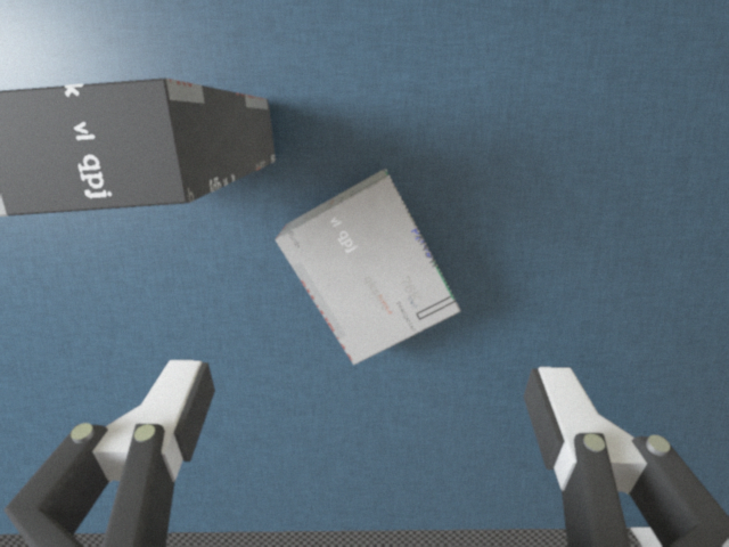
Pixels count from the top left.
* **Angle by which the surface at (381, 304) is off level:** 0 degrees
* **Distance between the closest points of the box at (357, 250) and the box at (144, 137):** 4.2 cm
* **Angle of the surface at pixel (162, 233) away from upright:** 90 degrees
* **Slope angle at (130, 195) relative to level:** 0 degrees
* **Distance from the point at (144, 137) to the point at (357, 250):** 16.6 cm
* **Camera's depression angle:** 72 degrees
